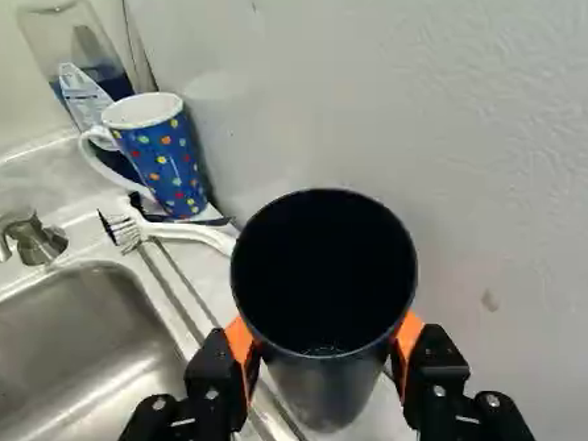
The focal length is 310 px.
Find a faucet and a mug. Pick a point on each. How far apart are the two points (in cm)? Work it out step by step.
Faucet: at (41, 242), depth ≈ 38.7 cm
Mug: at (147, 125), depth ≈ 33.4 cm
Gap across the image ≈ 20.4 cm
Depth gap = 38.7 - 33.4 = 5.3 cm
Total distance = √(gap across the image² + depth gap²) = √(20.4² + 5.3²) = 21.1 cm
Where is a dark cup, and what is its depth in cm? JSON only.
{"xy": [323, 262], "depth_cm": 18.9}
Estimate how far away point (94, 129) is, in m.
0.356
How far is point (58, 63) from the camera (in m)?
0.348
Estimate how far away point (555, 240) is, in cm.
11.9
